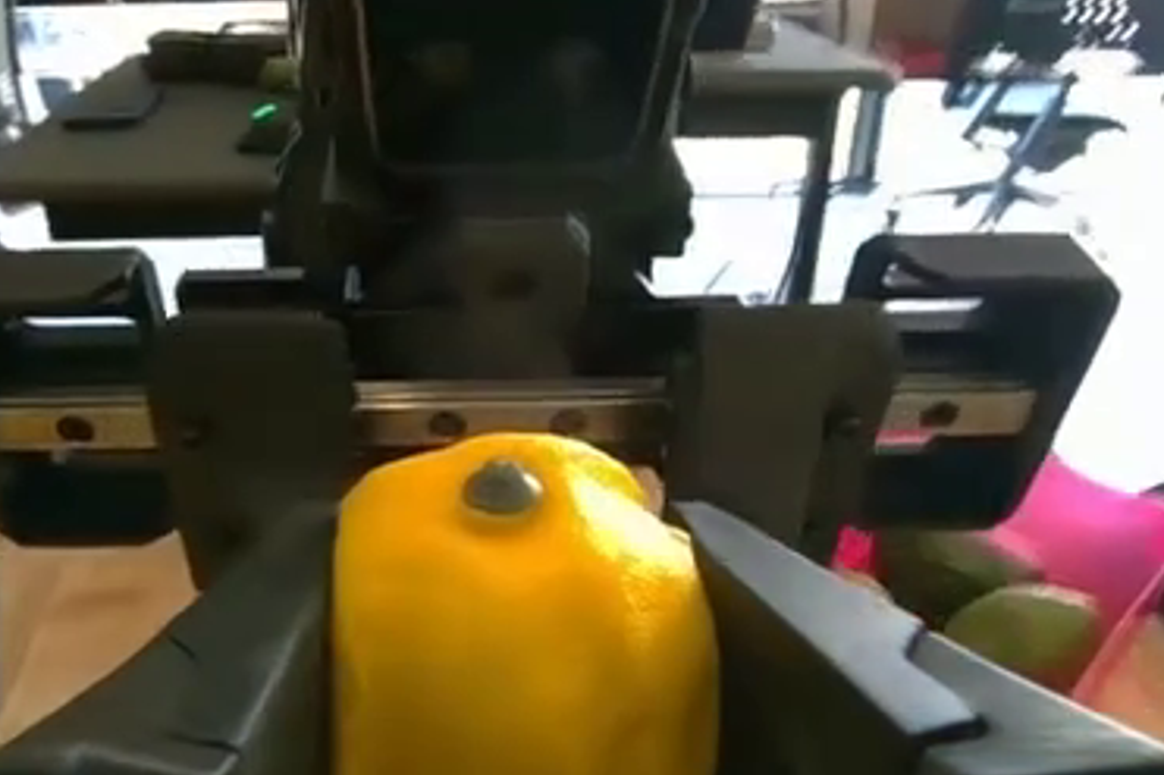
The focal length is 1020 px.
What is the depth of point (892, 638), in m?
0.074
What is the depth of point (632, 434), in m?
0.163
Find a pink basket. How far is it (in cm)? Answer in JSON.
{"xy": [1102, 534], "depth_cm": 42.5}
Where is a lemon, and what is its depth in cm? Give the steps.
Position in the image: (525, 641)
Edges: (334, 687), (716, 687)
Apparent span = 716 − 334 = 382 px
True span ≈ 3.2 cm
Distance = focal length × true span ÷ apparent span = 1020 × 3.2 ÷ 382 = 8.5 cm
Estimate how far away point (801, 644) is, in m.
0.078
